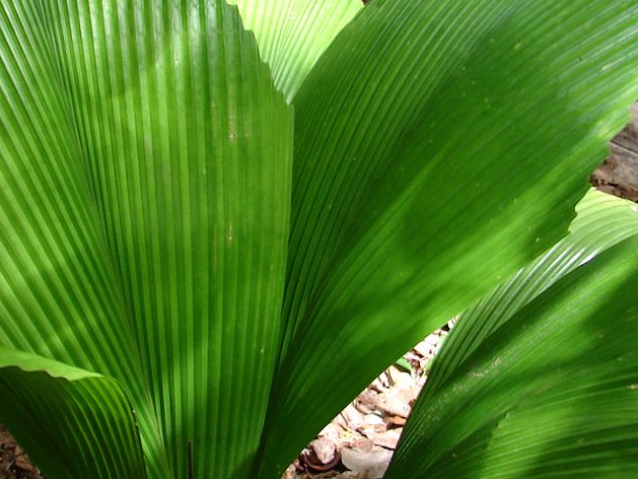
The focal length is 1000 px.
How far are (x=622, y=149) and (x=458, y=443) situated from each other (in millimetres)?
1482

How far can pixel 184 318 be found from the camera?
1.07 metres

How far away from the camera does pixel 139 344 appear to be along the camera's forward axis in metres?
1.07

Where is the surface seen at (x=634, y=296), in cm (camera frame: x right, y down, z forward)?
(34, 6, 113)

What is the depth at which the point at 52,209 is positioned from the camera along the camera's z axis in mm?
1000

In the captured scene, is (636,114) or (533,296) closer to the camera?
(533,296)

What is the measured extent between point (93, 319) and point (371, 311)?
12.1 inches

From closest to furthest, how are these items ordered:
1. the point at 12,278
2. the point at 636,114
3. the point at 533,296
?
the point at 12,278, the point at 533,296, the point at 636,114

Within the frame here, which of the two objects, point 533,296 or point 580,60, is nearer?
point 580,60

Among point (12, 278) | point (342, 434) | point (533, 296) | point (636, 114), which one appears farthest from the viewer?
point (636, 114)

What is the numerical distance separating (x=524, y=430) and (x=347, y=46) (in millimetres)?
492

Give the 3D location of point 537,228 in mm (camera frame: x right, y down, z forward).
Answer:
(222, -12, 1064)

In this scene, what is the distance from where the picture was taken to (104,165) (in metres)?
1.05

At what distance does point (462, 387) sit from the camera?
1.24 metres

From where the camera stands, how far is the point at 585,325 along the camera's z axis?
1.15m

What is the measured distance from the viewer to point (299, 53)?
4.80 feet

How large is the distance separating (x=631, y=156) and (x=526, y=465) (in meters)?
1.51

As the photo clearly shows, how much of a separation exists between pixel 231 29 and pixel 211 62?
1.7 inches

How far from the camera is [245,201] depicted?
1.08 meters

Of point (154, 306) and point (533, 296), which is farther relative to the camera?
point (533, 296)

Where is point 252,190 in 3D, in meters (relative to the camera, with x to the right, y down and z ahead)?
(-0.07, -0.05, 1.08)

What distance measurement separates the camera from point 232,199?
1.08 m

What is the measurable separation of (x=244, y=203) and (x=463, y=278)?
25cm
